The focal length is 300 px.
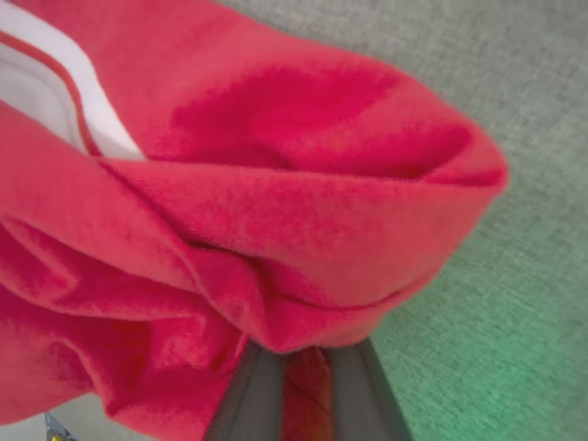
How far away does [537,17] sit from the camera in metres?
0.074

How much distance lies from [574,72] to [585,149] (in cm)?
2.0

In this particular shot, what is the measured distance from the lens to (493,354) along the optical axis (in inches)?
3.33

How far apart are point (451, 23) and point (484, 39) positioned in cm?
1.0

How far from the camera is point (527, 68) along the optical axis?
0.076 m

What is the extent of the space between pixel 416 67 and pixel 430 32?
1.0 cm

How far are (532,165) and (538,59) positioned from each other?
1.09 inches

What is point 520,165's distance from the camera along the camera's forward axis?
78 mm

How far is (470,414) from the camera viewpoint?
0.088 m

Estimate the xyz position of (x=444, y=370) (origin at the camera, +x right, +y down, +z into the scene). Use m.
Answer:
(0.046, 0.045, 0.089)

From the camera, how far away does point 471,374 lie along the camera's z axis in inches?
3.42

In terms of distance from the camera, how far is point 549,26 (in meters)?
0.074

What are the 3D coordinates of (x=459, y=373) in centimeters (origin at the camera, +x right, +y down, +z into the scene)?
(4.9, 4.6, 8.8)

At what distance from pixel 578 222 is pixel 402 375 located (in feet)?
0.216

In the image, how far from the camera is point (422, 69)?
0.083 metres

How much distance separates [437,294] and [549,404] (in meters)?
0.045

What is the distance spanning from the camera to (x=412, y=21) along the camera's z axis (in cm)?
8.2

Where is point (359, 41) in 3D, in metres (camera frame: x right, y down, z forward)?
(0.019, -0.052, 0.086)
